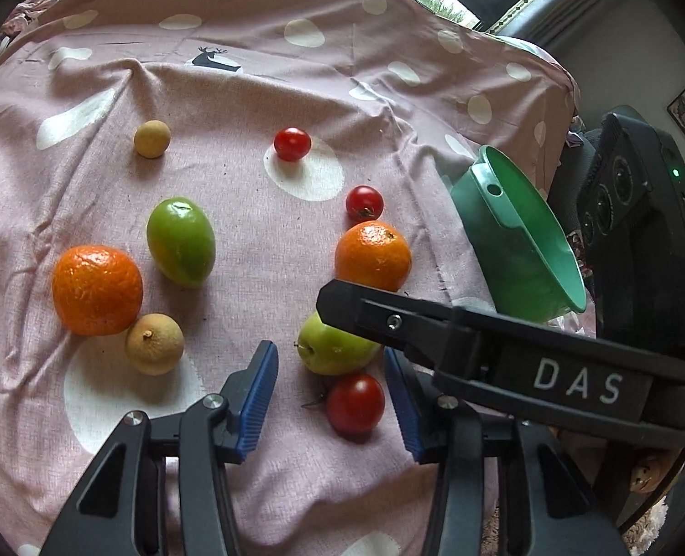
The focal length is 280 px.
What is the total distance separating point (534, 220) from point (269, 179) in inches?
13.63

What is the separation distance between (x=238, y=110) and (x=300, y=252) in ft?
0.436

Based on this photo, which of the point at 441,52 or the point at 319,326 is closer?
the point at 319,326

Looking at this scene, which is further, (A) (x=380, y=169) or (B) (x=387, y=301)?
(A) (x=380, y=169)

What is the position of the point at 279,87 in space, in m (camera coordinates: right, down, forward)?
(-0.053, -0.164, 0.195)

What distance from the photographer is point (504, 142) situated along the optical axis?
496 millimetres

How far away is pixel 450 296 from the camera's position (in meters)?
0.190

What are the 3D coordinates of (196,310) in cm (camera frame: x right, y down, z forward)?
(-7.1, 1.6, 12.4)

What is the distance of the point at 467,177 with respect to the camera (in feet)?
0.714

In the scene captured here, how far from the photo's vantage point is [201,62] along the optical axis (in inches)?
8.24

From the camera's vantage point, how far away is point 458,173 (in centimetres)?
33.0

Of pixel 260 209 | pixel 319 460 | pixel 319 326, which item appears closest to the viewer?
pixel 319 460

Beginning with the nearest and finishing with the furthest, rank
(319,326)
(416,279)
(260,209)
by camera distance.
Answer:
(319,326) → (260,209) → (416,279)

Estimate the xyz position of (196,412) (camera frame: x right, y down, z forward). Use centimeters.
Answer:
(-4.3, 4.0, 6.8)

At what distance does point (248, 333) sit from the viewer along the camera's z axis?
13.2 cm

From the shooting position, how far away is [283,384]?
12.8 centimetres

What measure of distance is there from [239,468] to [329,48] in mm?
492

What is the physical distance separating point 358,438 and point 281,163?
0.191 m

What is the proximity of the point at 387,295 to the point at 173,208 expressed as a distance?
0.099m

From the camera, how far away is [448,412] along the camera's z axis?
0.226 ft

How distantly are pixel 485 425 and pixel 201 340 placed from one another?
4.79 inches

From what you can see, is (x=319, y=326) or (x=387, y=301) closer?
(x=387, y=301)

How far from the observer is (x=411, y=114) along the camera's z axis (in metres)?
0.372
